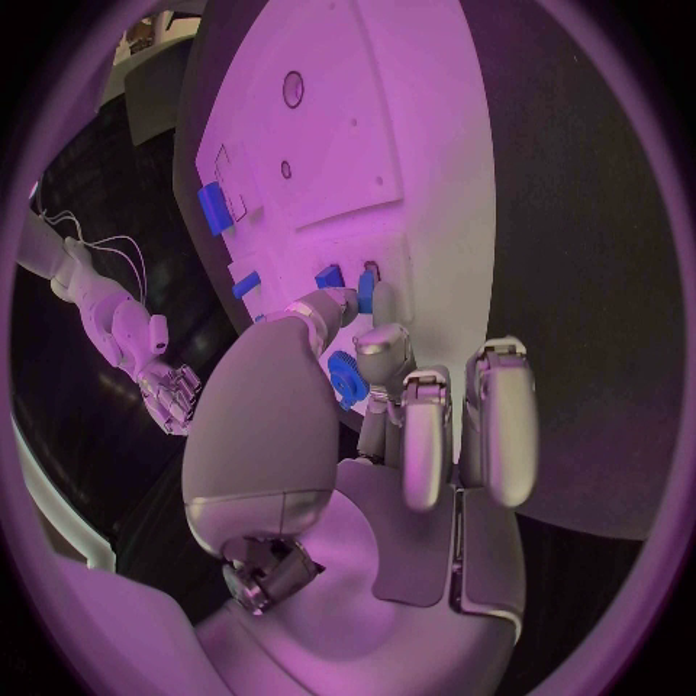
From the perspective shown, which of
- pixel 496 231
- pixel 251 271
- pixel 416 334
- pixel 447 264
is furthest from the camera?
pixel 251 271

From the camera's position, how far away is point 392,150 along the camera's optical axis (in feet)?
0.270

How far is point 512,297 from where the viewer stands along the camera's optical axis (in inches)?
3.50

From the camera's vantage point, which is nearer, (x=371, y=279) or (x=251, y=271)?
(x=371, y=279)

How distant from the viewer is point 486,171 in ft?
0.213

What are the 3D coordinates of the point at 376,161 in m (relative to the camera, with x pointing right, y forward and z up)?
(0.014, 0.089, 0.082)

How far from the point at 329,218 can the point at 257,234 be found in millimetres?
130

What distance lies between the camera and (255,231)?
21.0cm

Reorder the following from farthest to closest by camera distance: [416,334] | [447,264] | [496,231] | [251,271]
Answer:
[251,271], [416,334], [447,264], [496,231]

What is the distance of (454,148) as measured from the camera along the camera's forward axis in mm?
67

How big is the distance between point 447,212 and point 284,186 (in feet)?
0.416

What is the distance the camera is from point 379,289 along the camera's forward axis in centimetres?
12.3

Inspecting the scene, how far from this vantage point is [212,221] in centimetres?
21.3

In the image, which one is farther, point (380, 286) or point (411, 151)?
point (380, 286)

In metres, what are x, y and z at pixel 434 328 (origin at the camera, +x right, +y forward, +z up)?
(0.060, 0.133, 0.012)

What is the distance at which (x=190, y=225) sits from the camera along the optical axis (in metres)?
0.405

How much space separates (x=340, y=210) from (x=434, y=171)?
64 mm

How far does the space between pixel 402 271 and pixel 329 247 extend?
59 millimetres

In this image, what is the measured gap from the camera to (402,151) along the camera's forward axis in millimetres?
82

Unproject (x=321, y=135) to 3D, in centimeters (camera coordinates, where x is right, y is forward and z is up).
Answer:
(-1.9, 9.5, 10.8)

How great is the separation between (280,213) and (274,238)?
1.27 inches

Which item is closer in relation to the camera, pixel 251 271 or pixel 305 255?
pixel 305 255

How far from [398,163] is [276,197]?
11.6cm
